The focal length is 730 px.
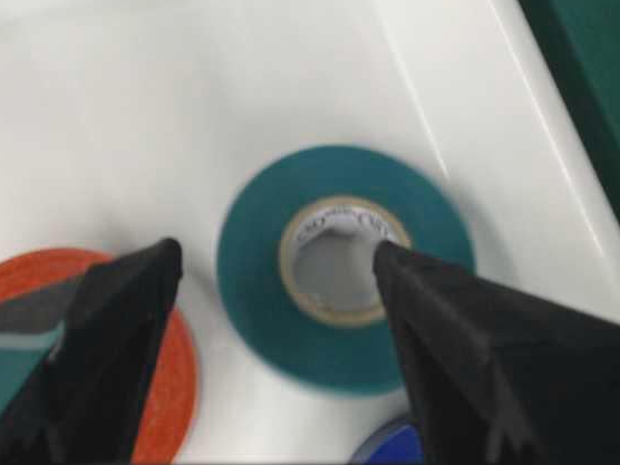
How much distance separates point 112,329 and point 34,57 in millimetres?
153

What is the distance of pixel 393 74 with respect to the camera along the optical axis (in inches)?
9.44

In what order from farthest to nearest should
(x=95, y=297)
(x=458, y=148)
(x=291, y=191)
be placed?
(x=458, y=148) → (x=291, y=191) → (x=95, y=297)

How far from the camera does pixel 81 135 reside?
0.23 meters

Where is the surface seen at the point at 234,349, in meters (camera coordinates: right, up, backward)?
(-0.022, -0.035, -0.215)

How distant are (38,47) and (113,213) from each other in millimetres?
61

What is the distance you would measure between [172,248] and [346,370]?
0.243 feet

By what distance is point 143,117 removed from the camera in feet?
0.76

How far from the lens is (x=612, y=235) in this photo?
194 millimetres

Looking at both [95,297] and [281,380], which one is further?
[281,380]

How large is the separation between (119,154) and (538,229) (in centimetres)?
12.9

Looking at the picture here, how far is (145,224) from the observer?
0.22 meters

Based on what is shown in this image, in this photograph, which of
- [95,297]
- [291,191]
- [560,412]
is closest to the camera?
[560,412]

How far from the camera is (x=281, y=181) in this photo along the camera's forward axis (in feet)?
0.68

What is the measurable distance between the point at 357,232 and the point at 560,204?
58mm

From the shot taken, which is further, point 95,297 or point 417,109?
point 417,109

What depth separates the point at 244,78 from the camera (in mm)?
236

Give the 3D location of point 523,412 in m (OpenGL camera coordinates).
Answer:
(0.025, -0.021, -0.084)

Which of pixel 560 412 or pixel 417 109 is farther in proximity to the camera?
pixel 417 109

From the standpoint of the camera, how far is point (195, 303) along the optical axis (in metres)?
0.22

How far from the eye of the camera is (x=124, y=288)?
116 millimetres

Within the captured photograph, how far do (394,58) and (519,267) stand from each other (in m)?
0.08

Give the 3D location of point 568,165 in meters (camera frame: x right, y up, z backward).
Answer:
(0.070, 0.018, -0.199)
